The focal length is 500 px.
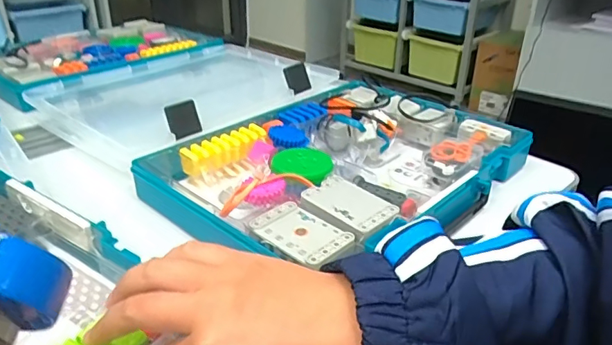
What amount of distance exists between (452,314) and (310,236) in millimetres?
160

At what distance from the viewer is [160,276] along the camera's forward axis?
0.262m

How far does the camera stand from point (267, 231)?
1.309 ft

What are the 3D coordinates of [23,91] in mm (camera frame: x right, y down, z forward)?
(-376, -107, 671)

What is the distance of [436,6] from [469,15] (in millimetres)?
151

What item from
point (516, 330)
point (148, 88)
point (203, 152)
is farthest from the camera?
point (148, 88)

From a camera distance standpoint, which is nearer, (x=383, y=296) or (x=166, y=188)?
(x=383, y=296)

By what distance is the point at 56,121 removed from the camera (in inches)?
24.02

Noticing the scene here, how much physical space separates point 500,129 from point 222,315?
43.4cm

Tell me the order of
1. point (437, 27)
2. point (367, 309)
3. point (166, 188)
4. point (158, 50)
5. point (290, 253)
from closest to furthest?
point (367, 309) < point (290, 253) < point (166, 188) < point (158, 50) < point (437, 27)

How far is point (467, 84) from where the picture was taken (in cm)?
230.6

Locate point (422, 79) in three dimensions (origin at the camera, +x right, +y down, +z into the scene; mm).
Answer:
(554, -442, 2390)

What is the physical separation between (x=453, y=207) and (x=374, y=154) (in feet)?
0.420

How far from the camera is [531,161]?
59.4 centimetres

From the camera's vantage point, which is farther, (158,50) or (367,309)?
(158,50)

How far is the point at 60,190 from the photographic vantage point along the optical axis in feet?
1.713

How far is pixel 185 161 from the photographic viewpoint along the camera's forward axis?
0.509 meters

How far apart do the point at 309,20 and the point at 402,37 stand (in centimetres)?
66.2

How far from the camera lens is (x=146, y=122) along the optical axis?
0.649 metres

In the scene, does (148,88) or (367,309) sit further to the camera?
(148,88)

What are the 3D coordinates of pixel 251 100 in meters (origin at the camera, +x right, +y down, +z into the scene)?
(-0.074, -0.098, 0.686)

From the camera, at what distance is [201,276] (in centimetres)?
26.3

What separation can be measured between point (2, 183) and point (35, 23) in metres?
1.856
